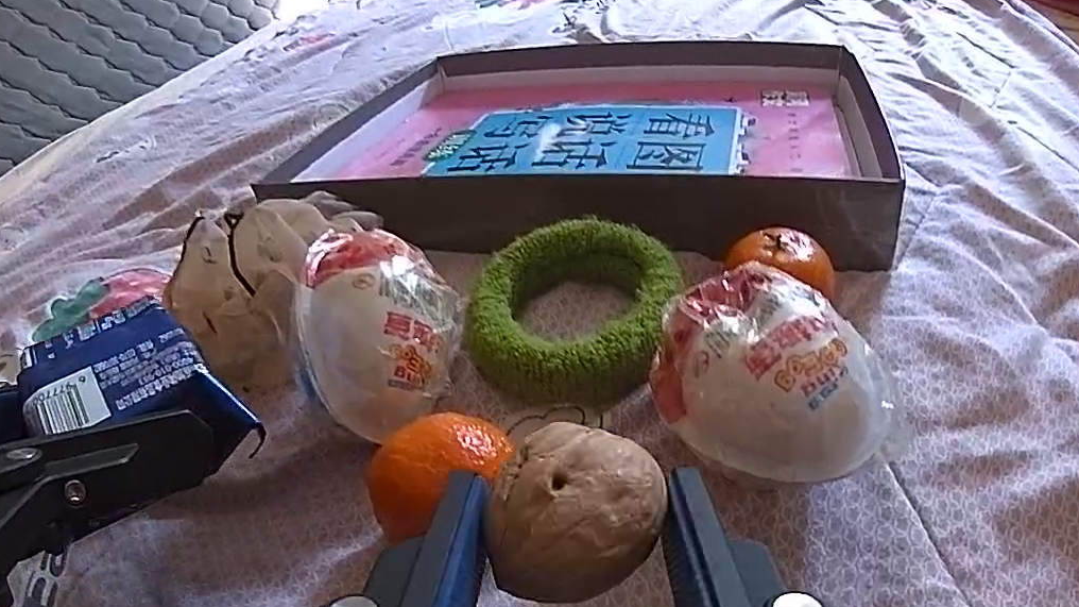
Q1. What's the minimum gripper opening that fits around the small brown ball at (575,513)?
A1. My estimate is 0.03m.

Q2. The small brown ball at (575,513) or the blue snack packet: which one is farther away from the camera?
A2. The blue snack packet is the more distant one.

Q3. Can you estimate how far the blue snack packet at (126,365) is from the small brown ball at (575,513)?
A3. It comes to 0.12m.

